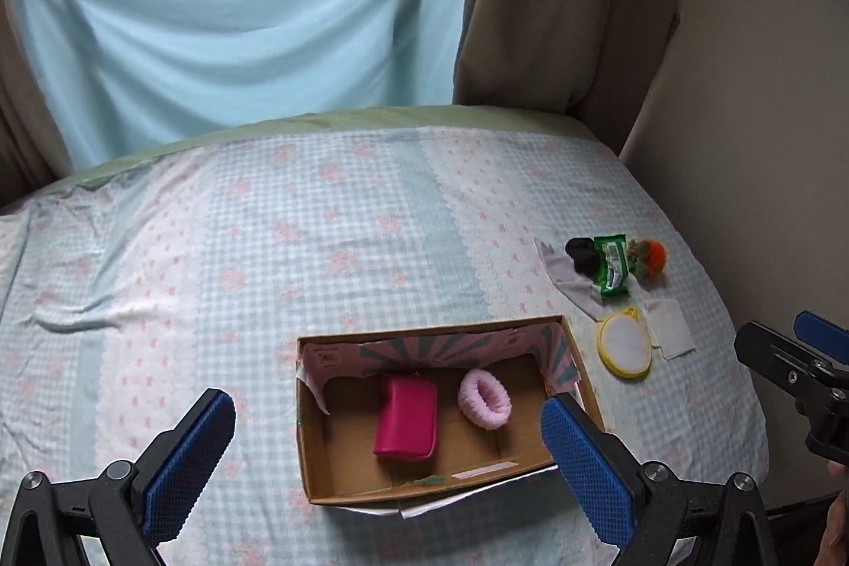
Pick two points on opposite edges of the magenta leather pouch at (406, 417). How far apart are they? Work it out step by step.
Physical span: about 6.2 cm
Edges: (380, 414), (435, 421)
Span in the image = sqrt((435 - 380)^2 + (421 - 414)^2) = 55 px
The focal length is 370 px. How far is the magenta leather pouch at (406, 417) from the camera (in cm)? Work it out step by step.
Depth = focal length * physical span / span in the image = 370 * 6.2 / 55 = 41.7 cm
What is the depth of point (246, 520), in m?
0.342
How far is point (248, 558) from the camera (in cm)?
31.5
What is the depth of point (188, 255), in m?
0.545
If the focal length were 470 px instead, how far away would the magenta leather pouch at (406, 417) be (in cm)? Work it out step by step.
Depth = focal length * physical span / span in the image = 470 * 6.2 / 55 = 53.0 cm
